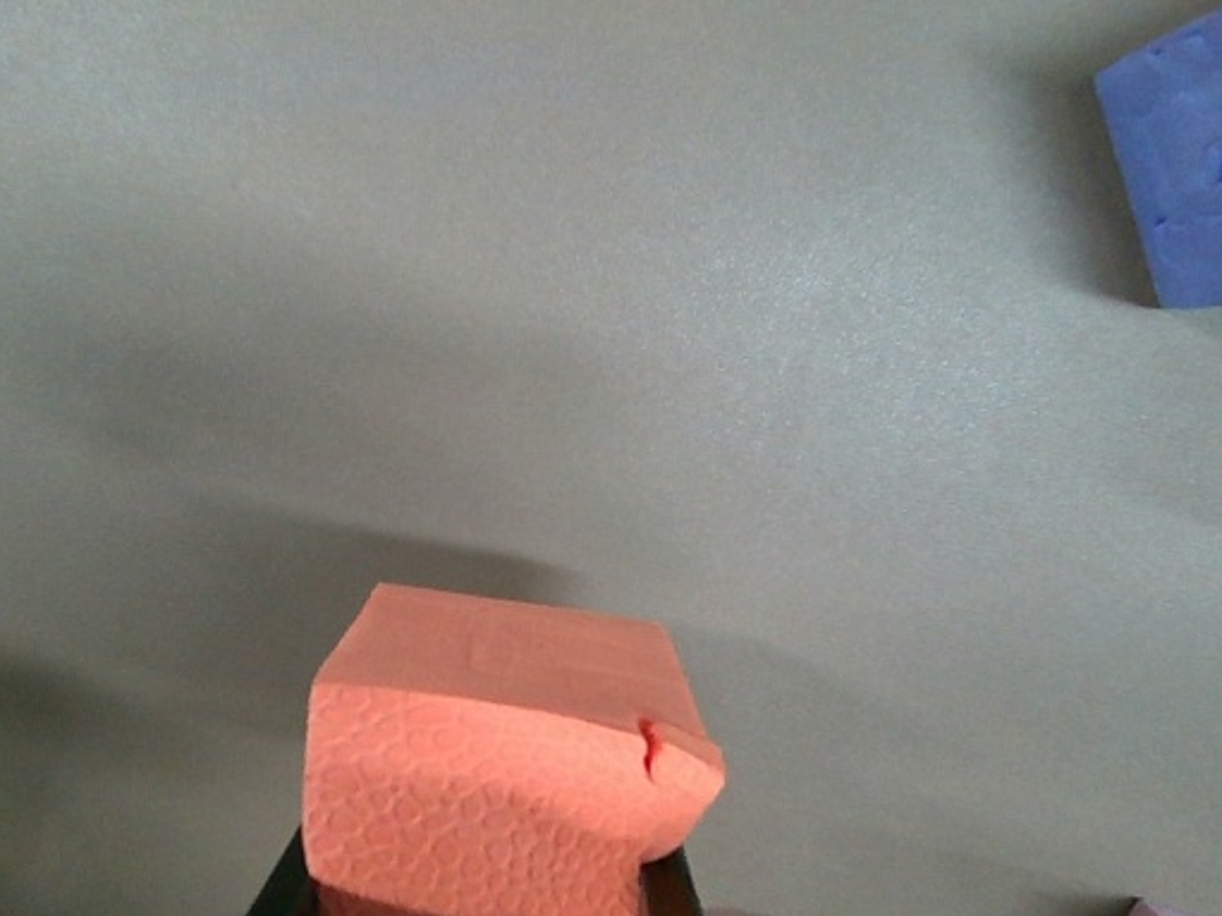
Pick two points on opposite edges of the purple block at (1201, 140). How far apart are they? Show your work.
Physical size ~ 6.0 cm
Edge pixels: (1201, 20), (1201, 304)
Apparent size = 304 - 20 = 284 px
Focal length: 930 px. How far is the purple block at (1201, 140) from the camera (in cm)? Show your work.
Depth = focal length * physical size / apparent size = 930 * 6.0 / 284 = 19.6 cm
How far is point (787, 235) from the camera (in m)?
0.223
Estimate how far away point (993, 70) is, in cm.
21.5
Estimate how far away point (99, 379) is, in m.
0.234
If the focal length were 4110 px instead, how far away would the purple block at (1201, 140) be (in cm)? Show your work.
Depth = focal length * physical size / apparent size = 4110 * 6.0 / 284 = 86.8 cm
